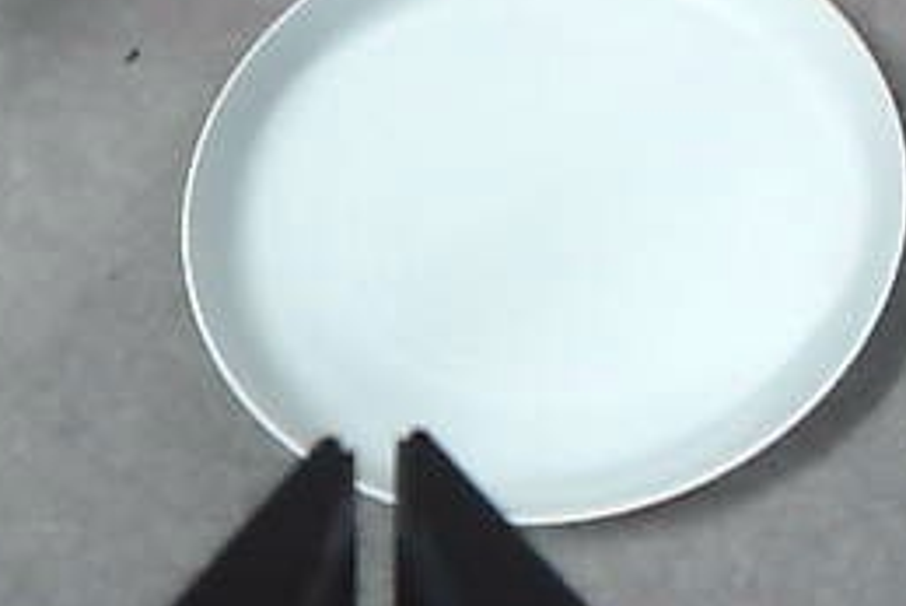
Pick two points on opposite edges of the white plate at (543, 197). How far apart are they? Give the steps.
Actual size ≈ 18.2 cm
Edge pixels: (187, 211), (904, 211)
Size in pixels = 904 - 187 = 717 px
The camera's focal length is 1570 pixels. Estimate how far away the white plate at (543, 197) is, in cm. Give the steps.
Depth = focal length · actual size / size in pixels = 1570 · 18.2 / 717 = 39.9 cm
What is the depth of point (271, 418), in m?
0.382
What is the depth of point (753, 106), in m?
0.416
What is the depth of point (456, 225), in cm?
41.6
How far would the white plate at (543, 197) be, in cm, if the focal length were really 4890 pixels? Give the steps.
Depth = focal length · actual size / size in pixels = 4890 · 18.2 / 717 = 124.1 cm
